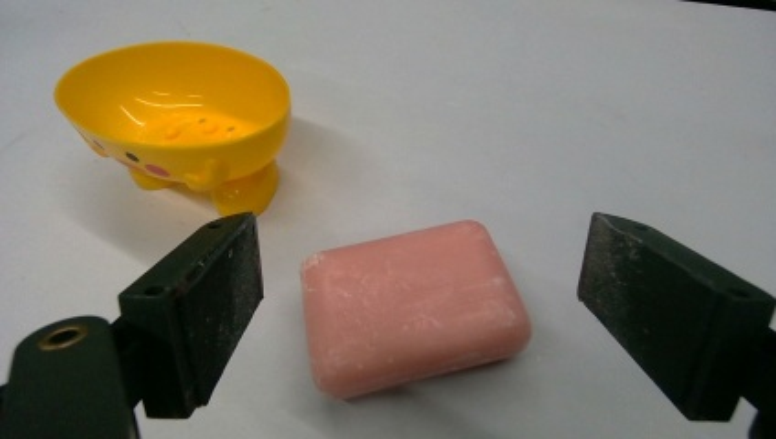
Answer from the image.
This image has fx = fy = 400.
Estimate the pink soap bar's real width, not how big it looks in the image. I need it in meters.
0.052
the bowl broader than 0.05 m
yes
The pink soap bar — how long is it? I need it in meters.
0.075
The bowl near (176, 105) to the pink soap bar near (416, 315), how far? I need it in meters.
0.180
In this picture, how far from the camera is the pink soap bar? I need it in meters.
0.136
